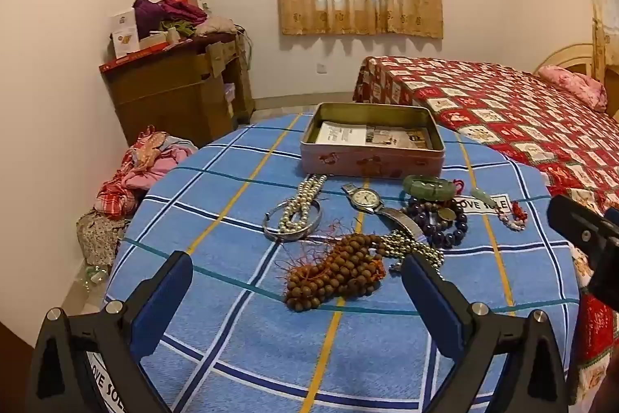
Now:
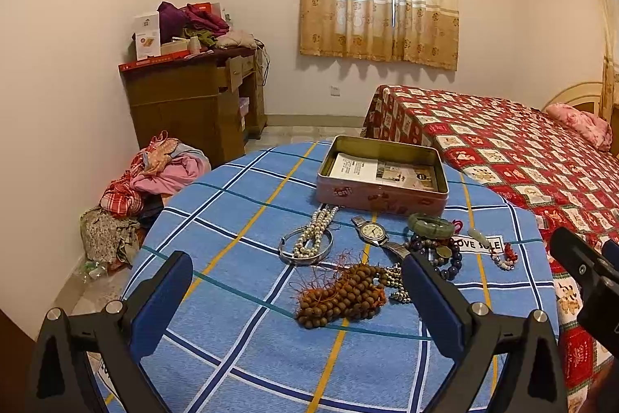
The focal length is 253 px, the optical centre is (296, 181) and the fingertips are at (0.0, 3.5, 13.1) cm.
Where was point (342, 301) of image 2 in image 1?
[335, 277]
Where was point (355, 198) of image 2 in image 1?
[344, 165]
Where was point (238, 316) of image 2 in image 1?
[220, 304]
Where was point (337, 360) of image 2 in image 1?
[334, 347]
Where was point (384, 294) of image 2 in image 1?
[382, 266]
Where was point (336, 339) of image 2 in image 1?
[331, 323]
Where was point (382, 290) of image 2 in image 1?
[380, 262]
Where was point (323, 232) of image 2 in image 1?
[311, 203]
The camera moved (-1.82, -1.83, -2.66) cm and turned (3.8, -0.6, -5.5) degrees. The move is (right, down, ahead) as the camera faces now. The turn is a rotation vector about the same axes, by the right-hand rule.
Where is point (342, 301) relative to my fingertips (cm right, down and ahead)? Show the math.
In image 1: (335, 277)
Lens distortion: too large to triangulate
Depth by eye: about 21.3 cm
Right of the camera: about 4.3 cm
Down from the camera: about 11.2 cm
Offset = (right, down, depth) - fingertips = (4.3, 11.2, 21.3) - (0.0, 3.5, 13.1) = (4.3, 7.7, 8.2) cm
Between the fingers? no
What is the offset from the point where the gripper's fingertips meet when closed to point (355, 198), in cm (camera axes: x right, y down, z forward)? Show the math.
In image 1: (344, 165)
Lens distortion: too large to triangulate
Depth by eye: about 35.5 cm
Right of the camera: about 8.6 cm
Down from the camera: about 2.5 cm
Offset = (right, down, depth) - fingertips = (8.6, 2.5, 35.5) - (0.0, 3.5, 13.1) = (8.6, -1.0, 22.4) cm
Between the fingers? no
